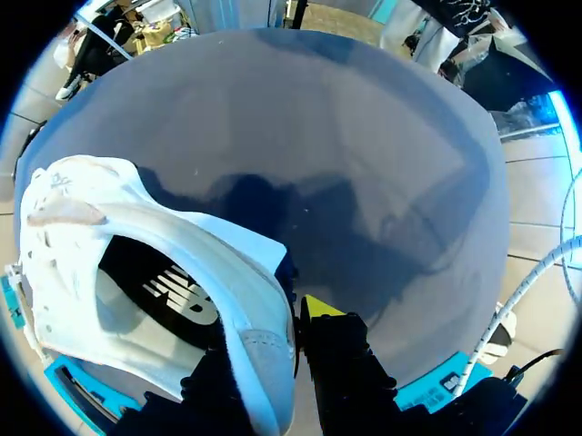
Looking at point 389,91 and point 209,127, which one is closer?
point 209,127

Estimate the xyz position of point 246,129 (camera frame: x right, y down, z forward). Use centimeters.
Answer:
(-4.4, -9.6, 17.9)

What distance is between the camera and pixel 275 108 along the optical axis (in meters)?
0.182

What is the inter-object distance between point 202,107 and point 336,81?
16.6cm

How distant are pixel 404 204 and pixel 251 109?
0.685 ft

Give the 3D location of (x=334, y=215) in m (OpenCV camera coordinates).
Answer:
(0.046, -0.007, 0.194)

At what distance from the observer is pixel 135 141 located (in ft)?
0.527

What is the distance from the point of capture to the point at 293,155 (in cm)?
18.6

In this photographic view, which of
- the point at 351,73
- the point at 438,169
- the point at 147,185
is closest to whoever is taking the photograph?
the point at 147,185

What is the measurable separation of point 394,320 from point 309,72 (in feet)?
1.127

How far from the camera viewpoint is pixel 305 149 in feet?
0.615

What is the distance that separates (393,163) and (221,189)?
198mm

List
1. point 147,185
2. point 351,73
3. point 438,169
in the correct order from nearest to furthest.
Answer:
point 147,185, point 351,73, point 438,169

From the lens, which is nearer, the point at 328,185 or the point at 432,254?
the point at 328,185

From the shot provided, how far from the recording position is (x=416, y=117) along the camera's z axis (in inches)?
8.12

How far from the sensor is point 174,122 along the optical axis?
167 mm

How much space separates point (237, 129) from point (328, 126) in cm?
9.8

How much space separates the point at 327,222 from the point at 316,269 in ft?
0.161

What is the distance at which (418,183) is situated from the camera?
208mm

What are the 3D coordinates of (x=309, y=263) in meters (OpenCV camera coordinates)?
(0.020, 0.042, 0.192)

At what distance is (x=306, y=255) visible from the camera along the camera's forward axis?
0.628ft

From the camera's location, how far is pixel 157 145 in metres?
0.166

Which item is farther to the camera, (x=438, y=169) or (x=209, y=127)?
(x=438, y=169)
